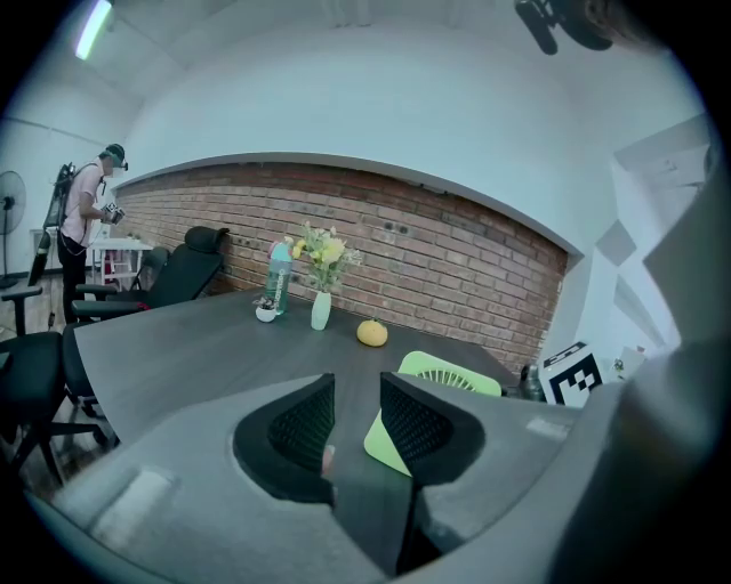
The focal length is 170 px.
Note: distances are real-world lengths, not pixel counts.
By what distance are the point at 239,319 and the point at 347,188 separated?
0.740 m

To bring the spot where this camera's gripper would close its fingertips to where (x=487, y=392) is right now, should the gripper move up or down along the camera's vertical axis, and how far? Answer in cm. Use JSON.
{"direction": "down", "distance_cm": 7.6}

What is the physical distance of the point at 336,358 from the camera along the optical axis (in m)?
0.429

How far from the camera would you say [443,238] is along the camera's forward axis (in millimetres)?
766

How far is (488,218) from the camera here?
28.59 inches

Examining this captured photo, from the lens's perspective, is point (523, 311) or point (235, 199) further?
point (235, 199)

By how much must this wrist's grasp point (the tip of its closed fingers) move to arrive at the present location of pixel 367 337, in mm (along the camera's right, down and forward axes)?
(5, 98, 430)

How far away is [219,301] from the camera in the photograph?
52.6cm

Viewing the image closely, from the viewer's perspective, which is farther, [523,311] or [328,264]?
[523,311]

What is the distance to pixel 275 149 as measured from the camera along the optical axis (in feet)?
2.127

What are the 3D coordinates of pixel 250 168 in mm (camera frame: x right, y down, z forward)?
(-681, -739, 804)

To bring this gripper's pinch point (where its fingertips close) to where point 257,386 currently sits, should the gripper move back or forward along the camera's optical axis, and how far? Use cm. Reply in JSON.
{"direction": "forward", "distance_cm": 15.0}

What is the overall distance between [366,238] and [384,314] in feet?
1.237

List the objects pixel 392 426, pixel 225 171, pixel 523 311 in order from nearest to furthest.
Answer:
pixel 392 426 < pixel 523 311 < pixel 225 171

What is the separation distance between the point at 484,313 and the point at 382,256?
61.3cm

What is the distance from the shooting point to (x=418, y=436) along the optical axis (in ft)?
0.232

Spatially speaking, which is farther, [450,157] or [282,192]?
[282,192]

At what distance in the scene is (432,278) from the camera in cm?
79.5

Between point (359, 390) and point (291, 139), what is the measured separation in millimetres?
1038

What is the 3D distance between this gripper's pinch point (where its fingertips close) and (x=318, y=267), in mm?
456

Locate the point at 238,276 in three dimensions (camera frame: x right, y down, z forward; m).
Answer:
(-0.741, -0.079, 0.891)

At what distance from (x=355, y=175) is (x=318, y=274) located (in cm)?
57.9

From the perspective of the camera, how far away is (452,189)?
2.158 ft

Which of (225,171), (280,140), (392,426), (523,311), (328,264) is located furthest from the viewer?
(225,171)

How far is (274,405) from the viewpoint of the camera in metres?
0.065

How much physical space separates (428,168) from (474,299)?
65.2 centimetres

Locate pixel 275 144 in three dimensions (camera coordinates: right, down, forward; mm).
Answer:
(-431, -721, 644)
